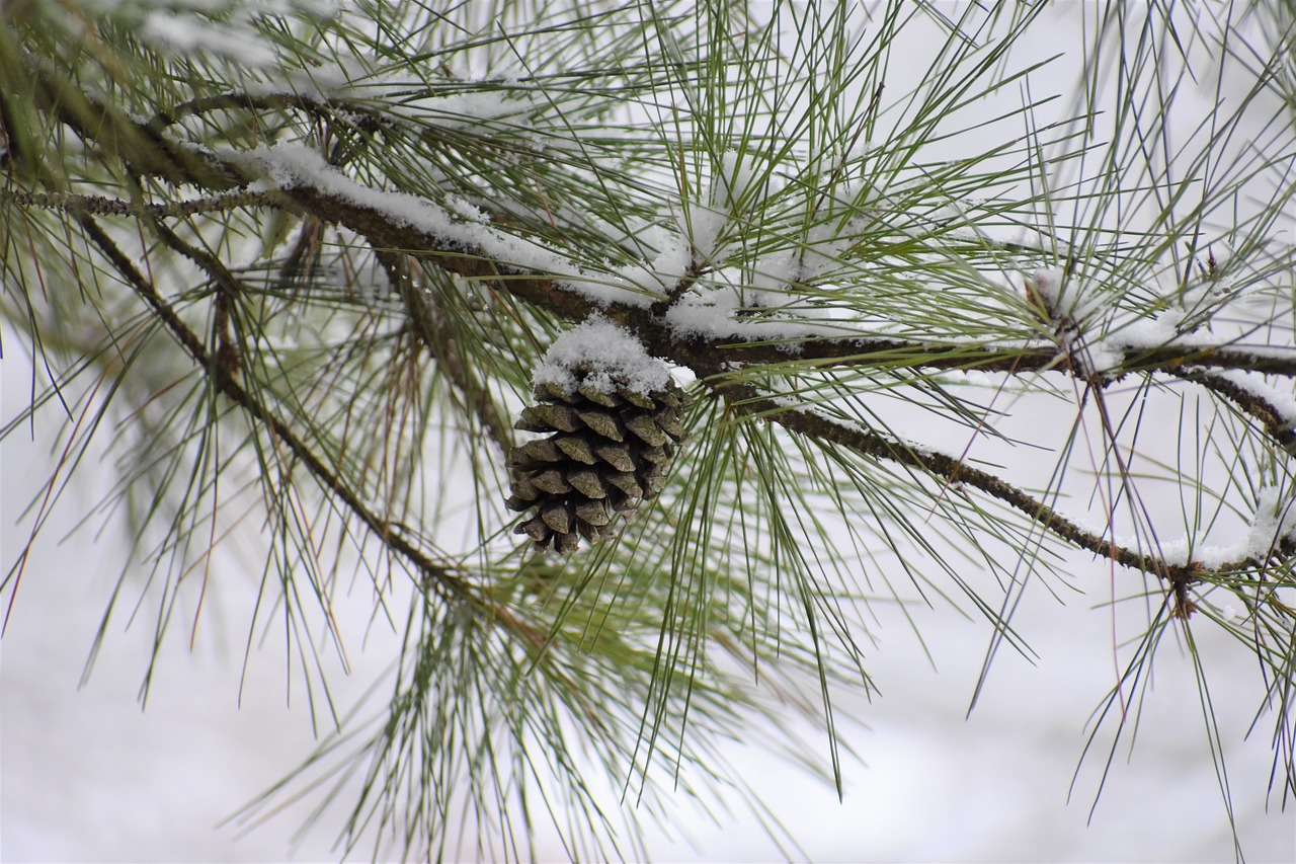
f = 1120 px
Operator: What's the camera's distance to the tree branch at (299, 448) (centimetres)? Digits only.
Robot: 46.3
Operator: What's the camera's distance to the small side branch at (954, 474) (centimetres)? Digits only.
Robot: 34.6
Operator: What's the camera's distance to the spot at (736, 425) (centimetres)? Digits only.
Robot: 40.1
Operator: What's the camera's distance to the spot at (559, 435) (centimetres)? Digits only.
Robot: 36.5
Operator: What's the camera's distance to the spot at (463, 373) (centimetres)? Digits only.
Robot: 51.1
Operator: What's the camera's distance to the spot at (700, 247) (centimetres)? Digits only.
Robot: 34.9
